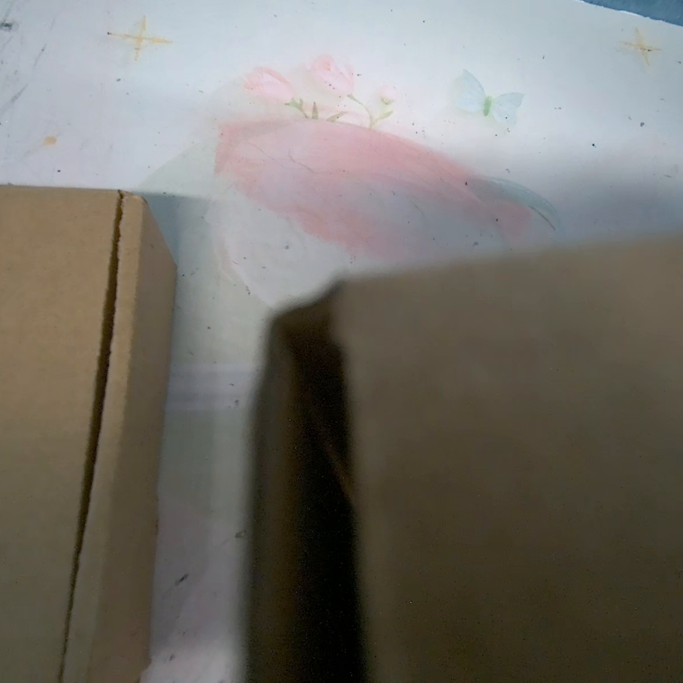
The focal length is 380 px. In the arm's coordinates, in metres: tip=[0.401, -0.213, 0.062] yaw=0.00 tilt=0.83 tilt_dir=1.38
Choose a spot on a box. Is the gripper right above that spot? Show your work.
Box: pixel (6, 290)
Going straight down, the gripper lands at: (337, 571)
Error right in the image ≈ -0.105 m
Error up in the image ≈ 0.077 m
Image right, in the arm's axes = (cos(yaw), sin(yaw)) = (cos(0.00), sin(0.00)) = (1.000, 0.000)
Image up, in the arm's axes = (-sin(yaw), cos(yaw)) = (0.000, 1.000)
Move = error right · image right + error up · image up = -0.105 · (1.000, 0.000) + 0.077 · (0.000, 1.000) = (-0.105, 0.077) m
Target = tip + move = (0.401, -0.213) + (-0.105, 0.077) = (0.296, -0.136) m
Distance to move = √((-0.105)² + 0.077²) = 0.130 m
Lined up (within 0.02 m)? 0.130 ≥ 0.02, so no
